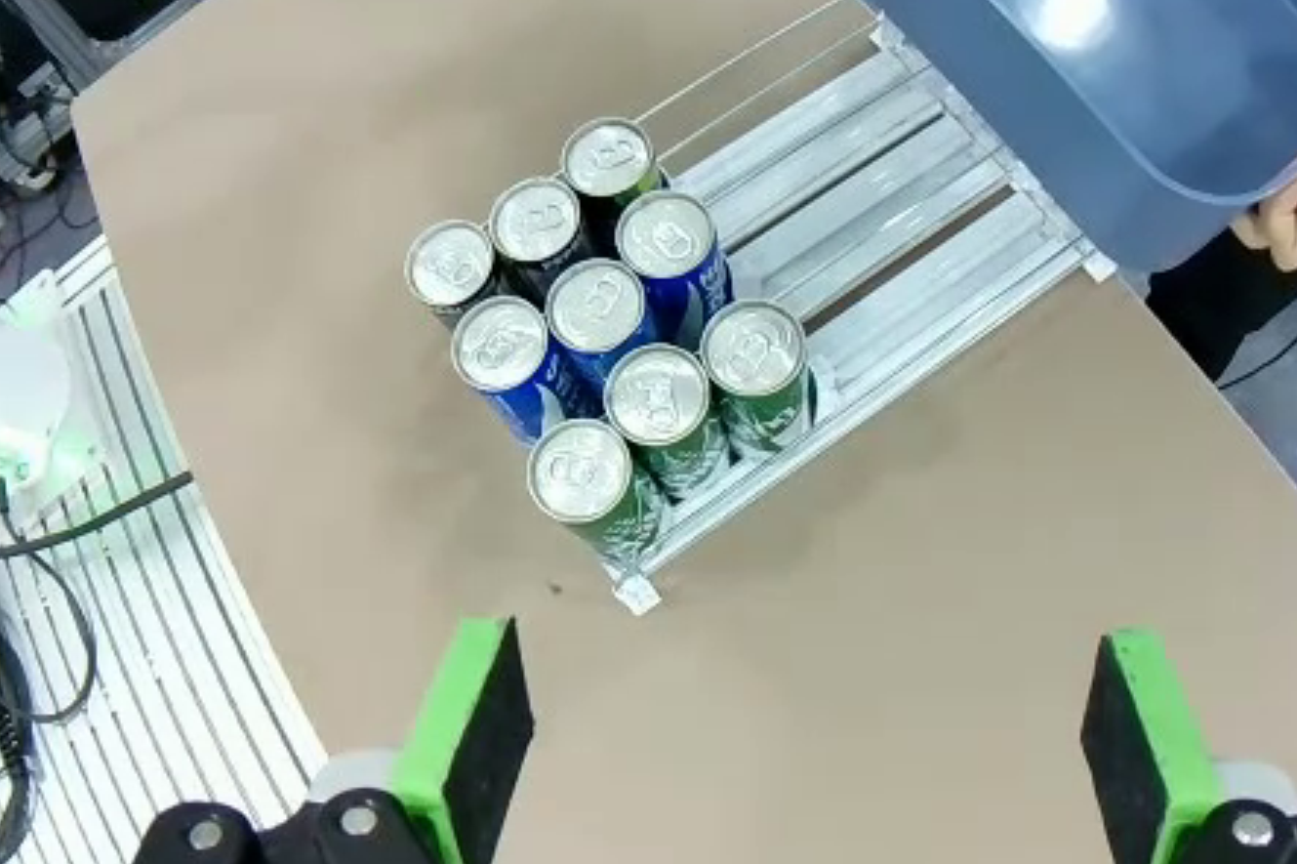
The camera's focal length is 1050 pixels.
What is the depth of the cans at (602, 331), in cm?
53.0
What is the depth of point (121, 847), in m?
0.69
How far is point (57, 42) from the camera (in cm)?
153.1
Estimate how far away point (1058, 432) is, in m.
0.64
